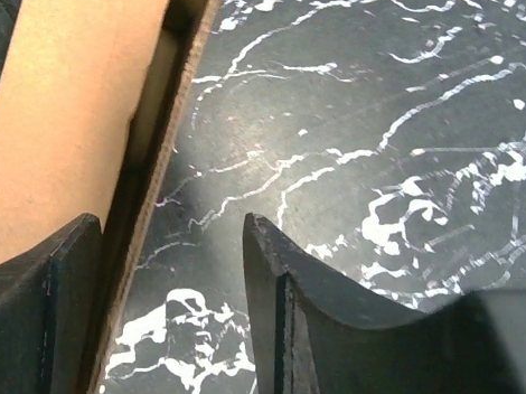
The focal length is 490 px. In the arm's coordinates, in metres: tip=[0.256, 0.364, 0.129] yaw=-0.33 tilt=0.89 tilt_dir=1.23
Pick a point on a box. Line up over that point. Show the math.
Box: pixel (118, 6)
Where the gripper would land: (175, 204)
Gap right in the image ≈ -0.017 m
Gap up in the image ≈ 0.071 m
Image right, in the arm's axes = (cos(yaw), sin(yaw)) = (cos(-0.33), sin(-0.33)) = (0.946, -0.324)
Image up, in the arm's axes = (-sin(yaw), cos(yaw)) = (0.324, 0.946)
Move = gap right × image right + gap up × image up = -0.017 × (0.946, -0.324) + 0.071 × (0.324, 0.946) = (0.007, 0.073) m
New position = tip + move = (0.256, 0.364) + (0.007, 0.073) = (0.263, 0.437) m
Length of the move = √(0.007² + 0.073²) = 0.073 m
Already lined up (within 0.02 m)? 0.073 ≥ 0.02, so no
